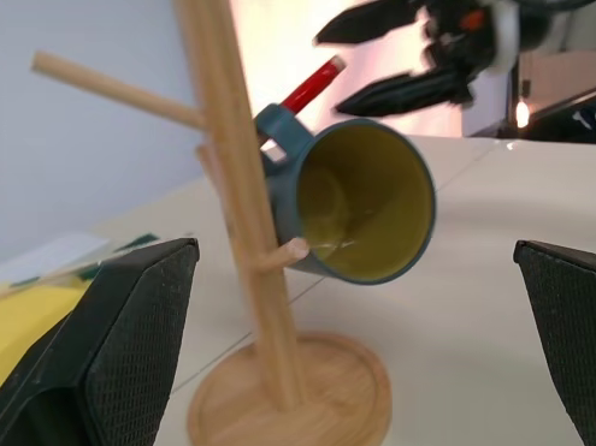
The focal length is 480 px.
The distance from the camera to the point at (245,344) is 37.0 cm.
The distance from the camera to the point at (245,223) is 24.9 cm.
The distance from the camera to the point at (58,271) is 57.1 cm.
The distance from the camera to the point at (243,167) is 23.7 cm.
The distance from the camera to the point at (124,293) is 7.1 cm.
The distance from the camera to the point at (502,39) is 27.2 cm.
